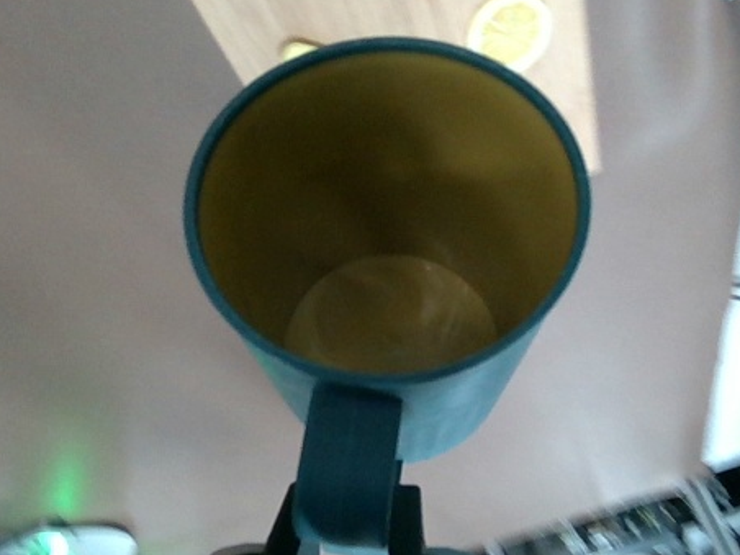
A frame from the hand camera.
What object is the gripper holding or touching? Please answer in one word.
Mug

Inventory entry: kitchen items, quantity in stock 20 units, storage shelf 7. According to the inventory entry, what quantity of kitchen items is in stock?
The quantity of kitchen items in stock is 20 units.

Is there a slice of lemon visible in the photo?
Yes, a slice of lemon is visible on the wooden surface.

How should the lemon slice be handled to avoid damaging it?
The lemon slice should be lifted gently by its rind with light pressure, so that its soft flesh is not crushed.

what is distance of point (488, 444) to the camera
Roughly 39.5 inches from the viewpoint.

